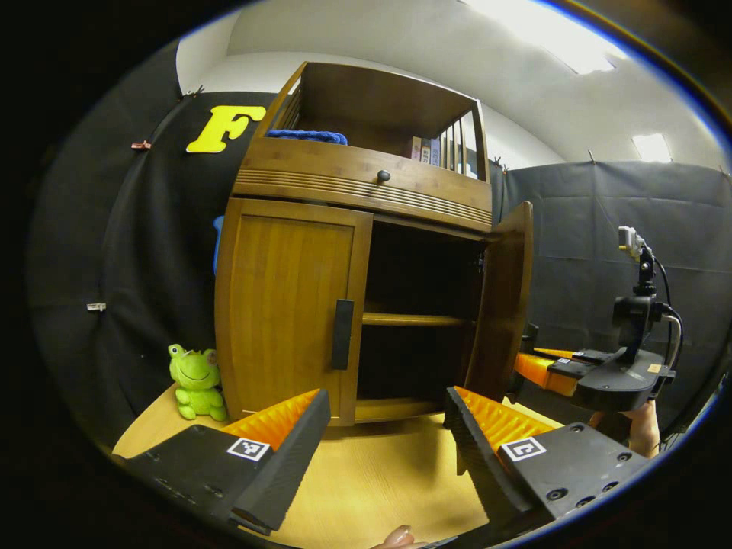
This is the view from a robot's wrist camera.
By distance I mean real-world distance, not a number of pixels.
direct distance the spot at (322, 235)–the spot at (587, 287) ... 44.9 inches.
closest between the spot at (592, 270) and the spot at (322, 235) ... The spot at (322, 235).
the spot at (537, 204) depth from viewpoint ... 40.9 inches.
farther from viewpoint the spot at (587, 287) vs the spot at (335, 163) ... The spot at (587, 287).
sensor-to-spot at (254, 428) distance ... 3.4 inches.
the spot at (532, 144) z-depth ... 65.2 inches.
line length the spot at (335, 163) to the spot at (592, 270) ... 45.5 inches.
